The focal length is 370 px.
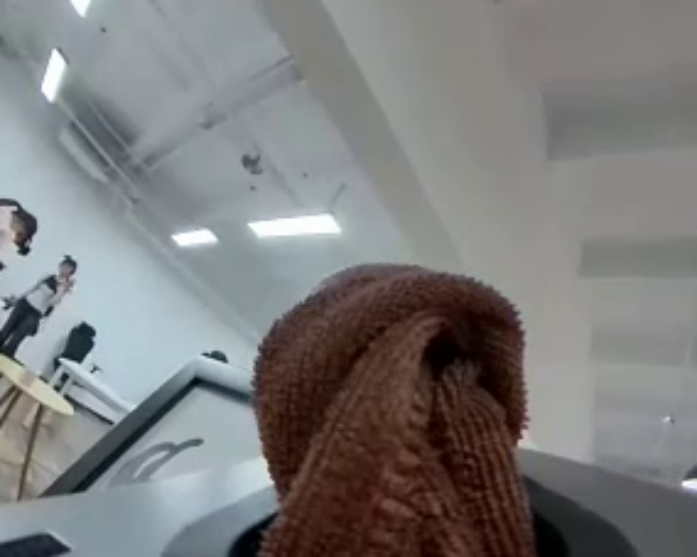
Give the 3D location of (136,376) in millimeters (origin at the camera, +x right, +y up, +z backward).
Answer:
(-3674, -1710, -6036)

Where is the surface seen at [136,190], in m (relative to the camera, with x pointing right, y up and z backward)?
(-3.469, 1.369, -5.602)

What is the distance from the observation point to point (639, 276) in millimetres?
2910

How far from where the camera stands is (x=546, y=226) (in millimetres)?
2490

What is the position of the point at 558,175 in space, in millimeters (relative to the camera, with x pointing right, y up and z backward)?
(1726, 846, -2674)

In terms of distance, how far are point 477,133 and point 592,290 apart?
277.5 cm

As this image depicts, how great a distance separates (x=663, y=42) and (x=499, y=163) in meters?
1.359

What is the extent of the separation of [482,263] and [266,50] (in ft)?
8.234

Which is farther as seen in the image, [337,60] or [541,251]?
[541,251]

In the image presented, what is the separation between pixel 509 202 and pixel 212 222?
4901mm

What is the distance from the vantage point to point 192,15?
2.746 meters

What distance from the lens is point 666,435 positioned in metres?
4.594

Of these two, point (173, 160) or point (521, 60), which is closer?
point (521, 60)

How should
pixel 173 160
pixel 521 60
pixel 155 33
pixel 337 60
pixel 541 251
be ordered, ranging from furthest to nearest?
pixel 173 160 → pixel 155 33 → pixel 541 251 → pixel 521 60 → pixel 337 60

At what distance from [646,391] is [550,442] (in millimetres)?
2202

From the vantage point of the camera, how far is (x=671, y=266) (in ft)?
8.877

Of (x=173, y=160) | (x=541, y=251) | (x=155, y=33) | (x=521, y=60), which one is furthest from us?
(x=173, y=160)

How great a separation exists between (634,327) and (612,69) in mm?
3081

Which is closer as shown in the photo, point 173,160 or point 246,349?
point 173,160

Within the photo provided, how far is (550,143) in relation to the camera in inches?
95.70

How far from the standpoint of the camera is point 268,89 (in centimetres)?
312.6

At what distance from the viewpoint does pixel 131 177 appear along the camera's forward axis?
542.2 cm

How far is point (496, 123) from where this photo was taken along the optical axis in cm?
178.6
